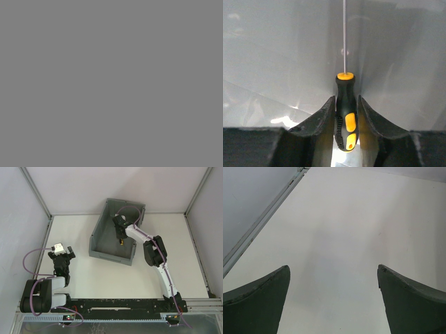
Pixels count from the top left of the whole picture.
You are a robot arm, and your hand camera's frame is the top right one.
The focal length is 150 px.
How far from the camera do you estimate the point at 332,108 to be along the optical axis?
0.394 ft

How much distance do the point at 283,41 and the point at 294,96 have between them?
0.188 feet

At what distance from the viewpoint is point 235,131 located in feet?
0.120

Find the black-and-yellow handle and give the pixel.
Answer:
(346,111)

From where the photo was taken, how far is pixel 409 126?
0.533 ft

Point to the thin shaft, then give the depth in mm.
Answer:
[344, 35], 141 mm

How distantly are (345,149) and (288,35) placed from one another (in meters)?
0.120

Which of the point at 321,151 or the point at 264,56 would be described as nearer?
the point at 321,151

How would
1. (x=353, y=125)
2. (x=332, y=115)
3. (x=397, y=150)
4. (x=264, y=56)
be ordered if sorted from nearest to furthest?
(x=397, y=150), (x=332, y=115), (x=353, y=125), (x=264, y=56)

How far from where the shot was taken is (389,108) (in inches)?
6.25

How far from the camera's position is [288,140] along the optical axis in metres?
0.040

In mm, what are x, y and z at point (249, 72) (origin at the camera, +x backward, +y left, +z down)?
(-163, 87, -11)

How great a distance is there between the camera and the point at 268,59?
156 millimetres

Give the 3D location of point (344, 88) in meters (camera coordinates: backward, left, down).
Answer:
(-0.131, -0.009, 0.005)

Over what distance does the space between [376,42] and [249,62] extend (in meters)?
0.127

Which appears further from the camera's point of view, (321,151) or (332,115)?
(332,115)

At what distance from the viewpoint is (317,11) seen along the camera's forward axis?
0.138 meters

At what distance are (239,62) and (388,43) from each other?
5.90 inches

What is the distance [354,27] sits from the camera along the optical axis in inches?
5.46
